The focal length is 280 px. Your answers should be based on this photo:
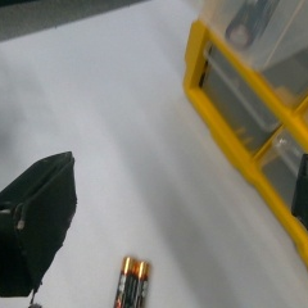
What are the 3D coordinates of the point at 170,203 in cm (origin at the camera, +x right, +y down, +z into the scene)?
(1.9, 5.7, 32.2)

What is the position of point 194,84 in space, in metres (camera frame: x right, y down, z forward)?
(0.051, -0.089, 0.354)

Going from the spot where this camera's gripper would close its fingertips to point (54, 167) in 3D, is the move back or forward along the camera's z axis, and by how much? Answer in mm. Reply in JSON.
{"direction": "back", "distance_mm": 30}

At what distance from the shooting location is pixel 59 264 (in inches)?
11.22

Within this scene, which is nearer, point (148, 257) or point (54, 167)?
point (54, 167)

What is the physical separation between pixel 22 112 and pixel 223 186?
0.891 ft

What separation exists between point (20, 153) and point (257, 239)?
293 mm

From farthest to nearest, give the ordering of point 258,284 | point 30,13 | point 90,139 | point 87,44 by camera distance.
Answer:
point 30,13 → point 87,44 → point 90,139 → point 258,284

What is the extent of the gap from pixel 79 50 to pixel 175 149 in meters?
0.210

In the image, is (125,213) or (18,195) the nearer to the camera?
(18,195)

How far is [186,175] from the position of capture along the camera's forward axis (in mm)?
338

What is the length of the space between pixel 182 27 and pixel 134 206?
0.990 ft

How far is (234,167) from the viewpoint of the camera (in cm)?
34.7

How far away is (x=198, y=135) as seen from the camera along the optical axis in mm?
363

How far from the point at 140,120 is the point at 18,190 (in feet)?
0.991

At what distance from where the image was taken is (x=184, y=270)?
0.291m

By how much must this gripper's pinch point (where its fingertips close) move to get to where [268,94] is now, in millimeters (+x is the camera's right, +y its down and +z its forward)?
(92, -59, 134)

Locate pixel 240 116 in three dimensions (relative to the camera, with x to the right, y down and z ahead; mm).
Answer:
(94, -41, 303)

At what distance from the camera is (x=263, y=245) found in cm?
30.8

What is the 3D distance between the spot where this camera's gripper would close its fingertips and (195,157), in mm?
241

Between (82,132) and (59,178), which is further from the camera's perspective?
(82,132)

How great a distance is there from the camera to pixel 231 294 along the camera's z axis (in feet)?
0.932

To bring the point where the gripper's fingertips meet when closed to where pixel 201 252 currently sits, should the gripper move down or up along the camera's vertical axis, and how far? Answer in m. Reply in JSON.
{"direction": "down", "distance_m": 0.099}

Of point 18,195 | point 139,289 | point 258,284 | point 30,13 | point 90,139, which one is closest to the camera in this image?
point 18,195

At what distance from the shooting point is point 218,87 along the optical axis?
0.319 m

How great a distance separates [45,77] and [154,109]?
158 mm

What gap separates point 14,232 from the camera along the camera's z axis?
6.3cm
